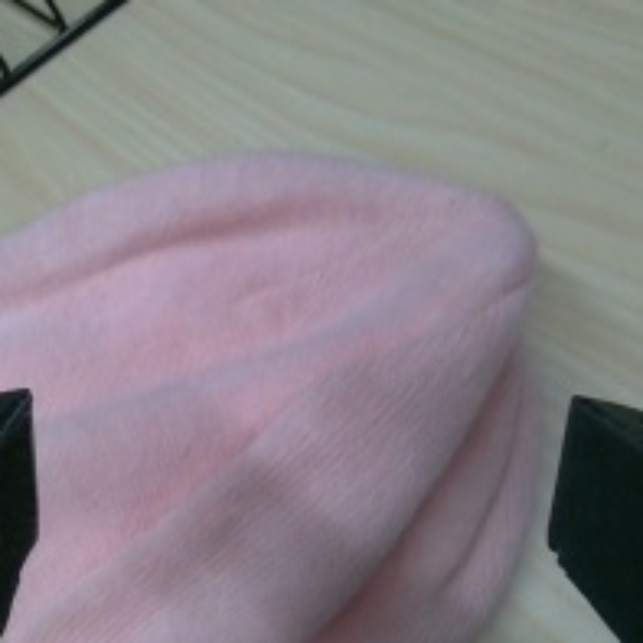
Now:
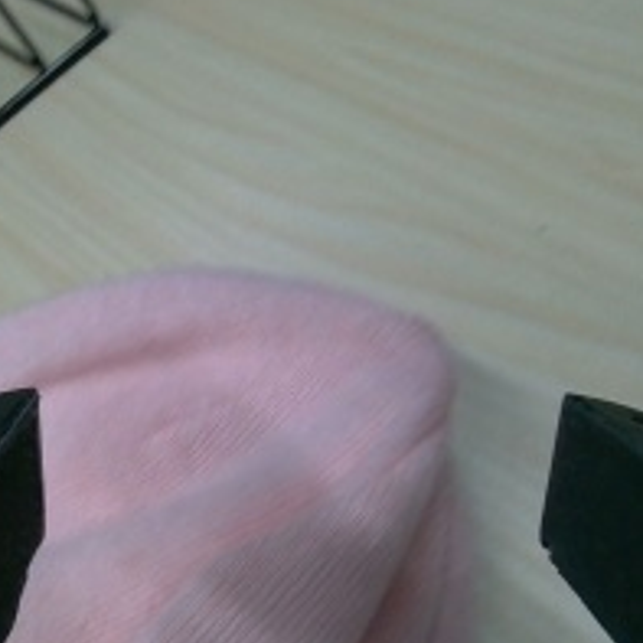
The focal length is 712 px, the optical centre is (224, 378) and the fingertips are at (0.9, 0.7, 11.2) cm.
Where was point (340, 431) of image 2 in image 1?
[427, 290]
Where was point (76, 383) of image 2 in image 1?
[175, 247]
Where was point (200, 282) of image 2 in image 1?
[293, 162]
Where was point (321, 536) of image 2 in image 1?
[403, 378]
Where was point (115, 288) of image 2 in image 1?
[214, 164]
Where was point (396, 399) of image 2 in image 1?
[483, 260]
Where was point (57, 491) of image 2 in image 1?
[151, 345]
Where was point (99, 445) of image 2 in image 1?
[195, 303]
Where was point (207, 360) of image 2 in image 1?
[299, 232]
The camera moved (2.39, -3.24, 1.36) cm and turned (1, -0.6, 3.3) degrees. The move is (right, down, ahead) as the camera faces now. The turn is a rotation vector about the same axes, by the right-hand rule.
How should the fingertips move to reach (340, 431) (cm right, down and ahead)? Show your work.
In image 1: (427, 290)
Lens distortion: small
Corrected for the turn = (427, 290) rotated by (-1, 0.6, -3.3) degrees = (430, 291)
Parallax in y = 291 − 431 = -140 px
Pixels from centre = 291 − 378 = -87 px
Depth = (focal length × move down − pixels from centre × move ahead) / parallax = (712 × (-3.24) − (-87) × 1.36) / (-140) = (-2306.88 − (-118.32)) / (-140) = -2188.56 / (-140) = 15.6 cm
Right of the camera = (x − centre x) × depth / focal length = (340 − 224) × 15.6 / 712 = 2.5 cm
Down from the camera = (y − centre y) × depth / focal length = (431 − 378) × 15.6 / 712 = 1.2 cm
Offset = (right, down, depth) − fingertips = (2.5, 1.2, 15.6) − (0.9, 0.7, 11.2) = (1.6, 0.5, 4.4) cm
Between the fingers? no
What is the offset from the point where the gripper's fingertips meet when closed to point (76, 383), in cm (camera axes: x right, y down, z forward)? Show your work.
In image 1: (175, 247)
Lens distortion: small
Corrected for the turn = (175, 247) rotated by (-1, 0.6, -3.3) degrees = (176, 263)
Parallax in y = 263 − 383 = -120 px
Pixels from centre = 263 − 378 = -115 px
Depth = (focal length × move down − pixels from centre × move ahead) / parallax = (712 × (-3.24) − (-115) × 1.36) / (-120) = (-2306.88 − (-156.4)) / (-120) = -2150.48 / (-120) = 17.9 cm
Right of the camera = (x − centre x) × depth / focal length = (76 − 224) × 17.9 / 712 = -3.7 cm
Down from the camera = (y − centre y) × depth / focal length = (383 − 378) × 17.9 / 712 = 0.1 cm
Offset = (right, down, depth) − fingertips = (-3.7, 0.1, 17.9) − (0.9, 0.7, 11.2) = (-4.6, -0.6, 6.7) cm
Between the fingers? no
